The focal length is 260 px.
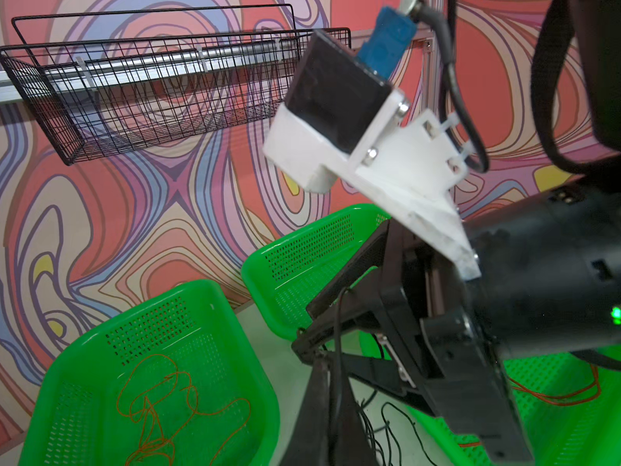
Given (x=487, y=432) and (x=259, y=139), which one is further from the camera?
(x=259, y=139)

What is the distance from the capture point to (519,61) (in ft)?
1.72

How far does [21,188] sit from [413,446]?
631mm

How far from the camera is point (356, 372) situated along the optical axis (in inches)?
5.35

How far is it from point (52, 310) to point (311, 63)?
58.7 centimetres

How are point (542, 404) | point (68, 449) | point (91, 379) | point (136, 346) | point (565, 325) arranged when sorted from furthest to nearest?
1. point (136, 346)
2. point (91, 379)
3. point (68, 449)
4. point (542, 404)
5. point (565, 325)

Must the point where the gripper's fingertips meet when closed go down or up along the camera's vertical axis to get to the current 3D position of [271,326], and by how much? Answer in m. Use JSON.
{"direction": "down", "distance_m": 0.087}

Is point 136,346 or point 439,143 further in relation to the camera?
point 136,346

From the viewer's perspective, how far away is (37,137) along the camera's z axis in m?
0.39

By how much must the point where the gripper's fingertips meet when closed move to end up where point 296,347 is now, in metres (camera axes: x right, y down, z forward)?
(-0.013, 0.013, 0.058)

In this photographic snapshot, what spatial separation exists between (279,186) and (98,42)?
0.35m

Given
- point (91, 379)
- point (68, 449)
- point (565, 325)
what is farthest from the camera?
point (91, 379)

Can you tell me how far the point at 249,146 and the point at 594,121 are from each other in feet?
1.72

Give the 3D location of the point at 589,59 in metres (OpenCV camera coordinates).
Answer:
(0.080, -0.046, 0.068)

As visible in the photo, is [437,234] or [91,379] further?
[91,379]

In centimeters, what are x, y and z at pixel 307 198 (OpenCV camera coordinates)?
(-0.3, -8.2, 64.8)

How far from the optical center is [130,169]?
1.478 ft

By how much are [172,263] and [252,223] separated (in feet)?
0.56

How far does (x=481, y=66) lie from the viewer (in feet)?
1.94

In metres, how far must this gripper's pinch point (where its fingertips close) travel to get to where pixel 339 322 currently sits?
0.03

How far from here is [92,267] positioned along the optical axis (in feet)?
1.53

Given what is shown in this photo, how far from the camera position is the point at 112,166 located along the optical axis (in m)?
0.44

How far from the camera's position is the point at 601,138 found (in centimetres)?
7.7

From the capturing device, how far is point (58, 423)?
380 mm

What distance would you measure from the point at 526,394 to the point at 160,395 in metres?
0.57

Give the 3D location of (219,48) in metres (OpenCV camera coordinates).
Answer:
(-0.142, -0.271, 0.414)

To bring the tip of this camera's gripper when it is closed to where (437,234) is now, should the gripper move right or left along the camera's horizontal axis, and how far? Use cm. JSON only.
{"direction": "right", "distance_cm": 3.9}
